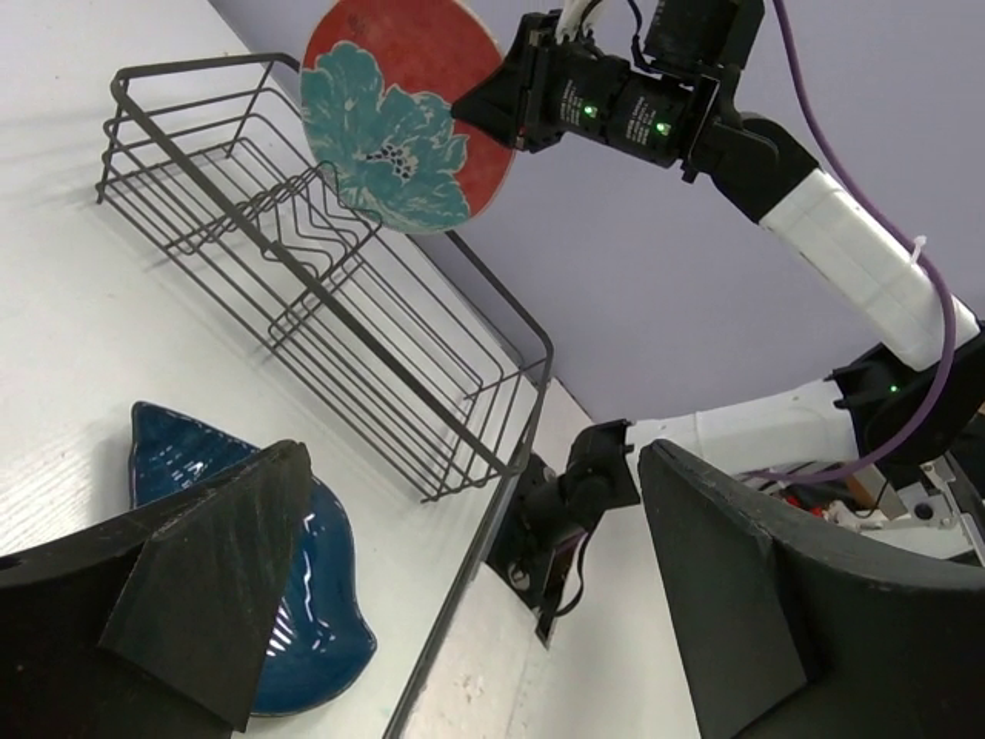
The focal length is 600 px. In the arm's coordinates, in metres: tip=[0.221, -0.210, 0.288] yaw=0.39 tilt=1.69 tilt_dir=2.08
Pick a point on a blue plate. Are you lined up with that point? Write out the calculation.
Blue plate: pixel (323, 642)
Going straight down, the gripper lands at: (62, 734)
Error right in the image ≈ 0.113 m
Error up in the image ≈ 0.073 m
Image right, in the arm's axes = (cos(yaw), sin(yaw)) = (cos(0.39), sin(0.39)) = (0.925, 0.380)
Image up, in the arm's axes = (-sin(yaw), cos(yaw)) = (-0.380, 0.925)
Move = error right × image right + error up × image up = 0.113 × (0.925, 0.380) + 0.073 × (-0.380, 0.925) = (0.077, 0.110) m
Target = tip + move = (0.221, -0.210) + (0.077, 0.110) = (0.298, -0.100) m
Length of the move = √(0.077² + 0.110²) = 0.134 m
Lined up (within 0.02 m)? 0.134 ≥ 0.02, so no
